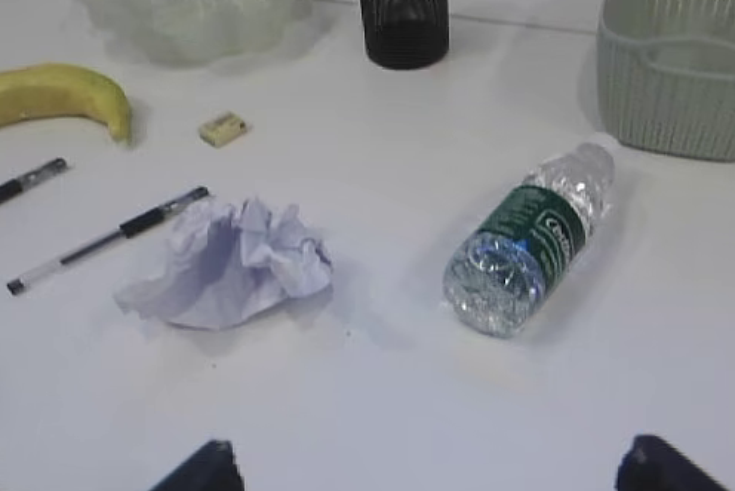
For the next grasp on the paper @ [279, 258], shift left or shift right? Left, no doubt.
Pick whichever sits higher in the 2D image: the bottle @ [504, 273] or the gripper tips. The bottle @ [504, 273] is higher in the 2D image.
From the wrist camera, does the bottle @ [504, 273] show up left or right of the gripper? That's right.
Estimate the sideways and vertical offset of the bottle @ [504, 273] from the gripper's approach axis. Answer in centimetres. Shift 5.1 cm to the right and 8.4 cm down.
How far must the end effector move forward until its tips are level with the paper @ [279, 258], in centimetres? That'd be 27.6 cm.
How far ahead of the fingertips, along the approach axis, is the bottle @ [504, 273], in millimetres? Looks like 289 mm.
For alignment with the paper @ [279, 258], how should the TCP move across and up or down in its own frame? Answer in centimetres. In the end effector's frame, pointing the fingers straight at the paper @ [279, 258] calls for a shift of 7.5 cm to the left and 6.8 cm down.
